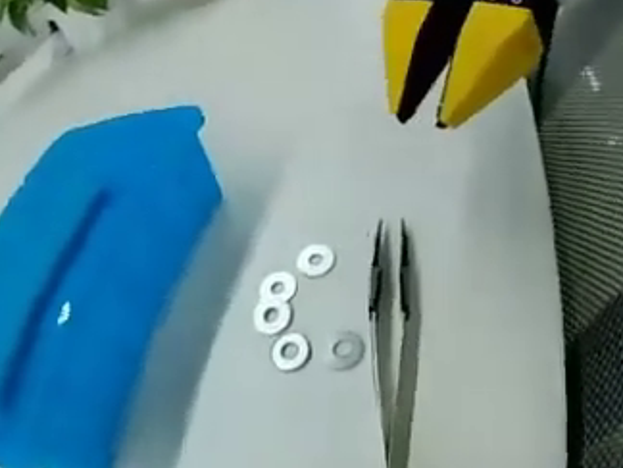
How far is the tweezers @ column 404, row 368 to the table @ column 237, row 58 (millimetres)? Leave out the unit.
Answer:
309
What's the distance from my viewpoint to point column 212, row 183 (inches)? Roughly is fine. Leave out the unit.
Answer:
8
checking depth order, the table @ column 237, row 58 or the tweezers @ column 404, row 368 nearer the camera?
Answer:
tweezers
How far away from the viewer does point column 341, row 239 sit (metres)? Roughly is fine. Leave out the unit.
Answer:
0.18
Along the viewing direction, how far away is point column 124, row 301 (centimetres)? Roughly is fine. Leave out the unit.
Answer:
15
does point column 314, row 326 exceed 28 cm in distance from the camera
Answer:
nope
